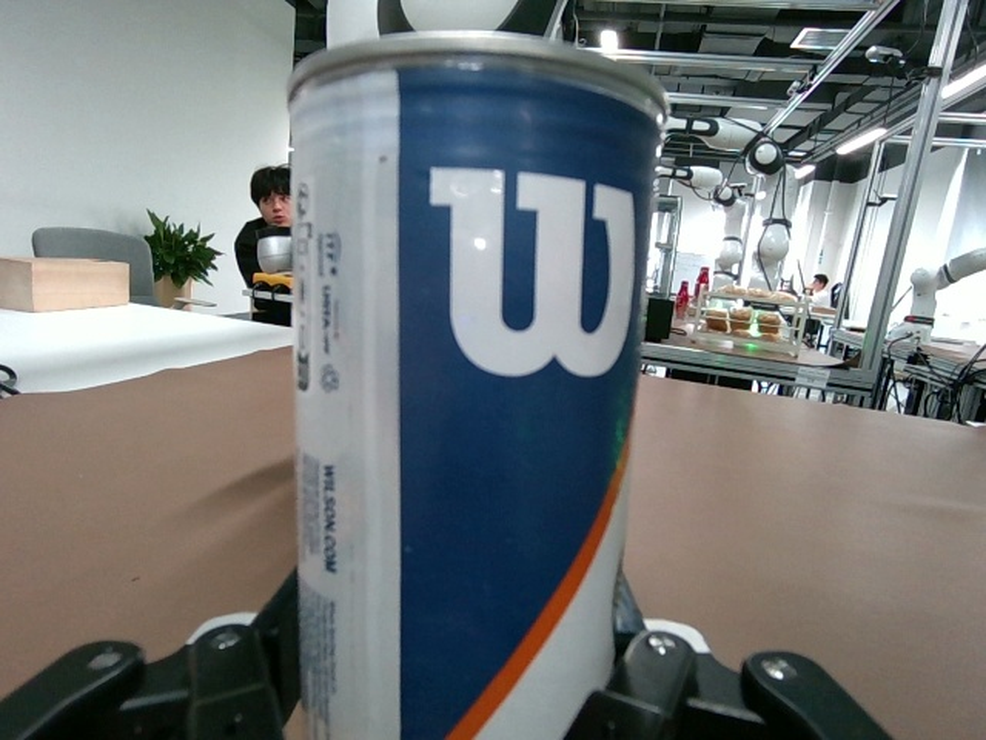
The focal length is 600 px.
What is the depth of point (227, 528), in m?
0.377
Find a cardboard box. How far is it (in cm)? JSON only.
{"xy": [36, 284], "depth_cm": 108.6}
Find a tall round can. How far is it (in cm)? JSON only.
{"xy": [473, 168], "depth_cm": 8.2}
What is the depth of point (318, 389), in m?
0.093
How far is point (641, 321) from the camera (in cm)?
10.3
